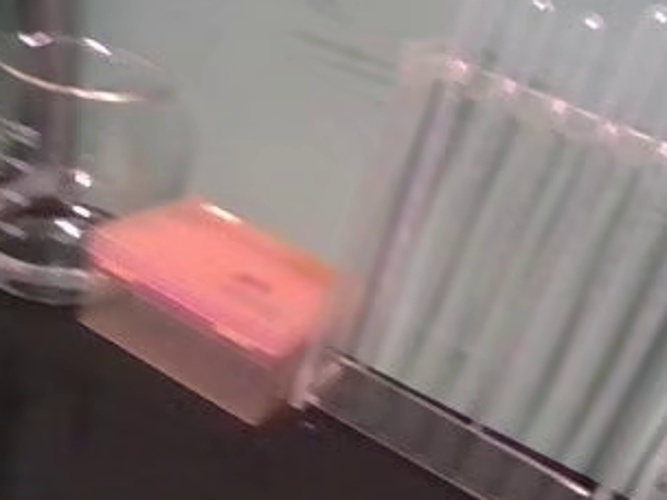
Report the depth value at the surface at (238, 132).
48.9cm or so.
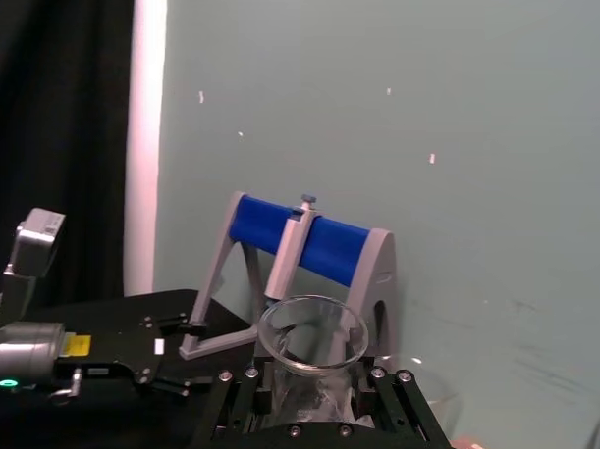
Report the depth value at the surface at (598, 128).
35.5cm or so.
